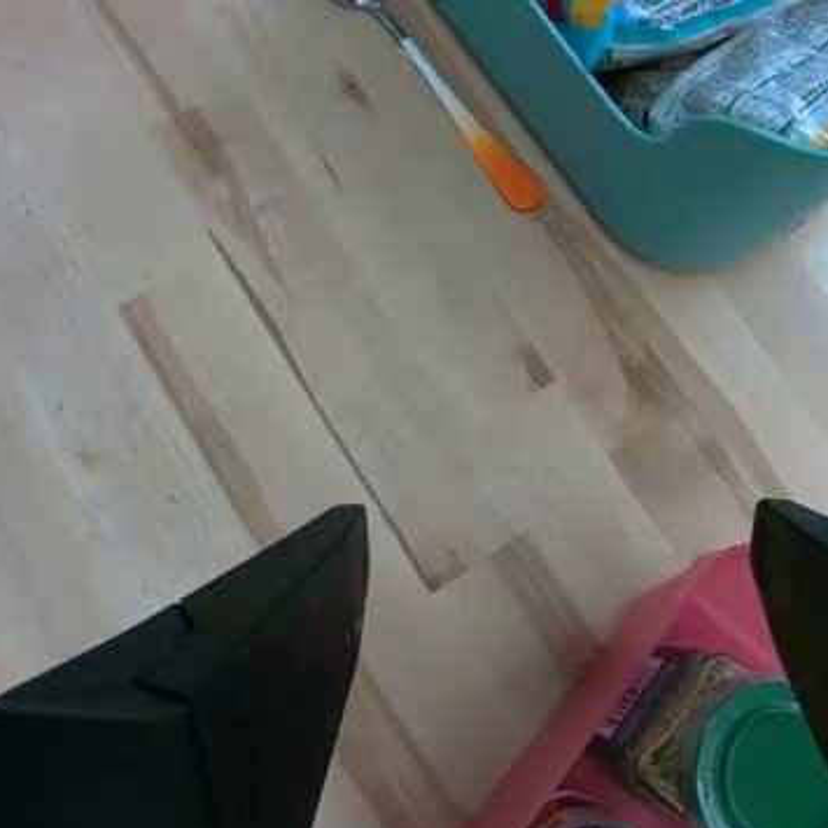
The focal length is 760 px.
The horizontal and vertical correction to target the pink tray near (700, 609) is 5.0 cm to the right and 8.6 cm down.
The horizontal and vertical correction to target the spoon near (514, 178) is 0.8 cm to the left and 3.6 cm up.
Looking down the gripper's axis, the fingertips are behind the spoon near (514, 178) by 24.6 cm.
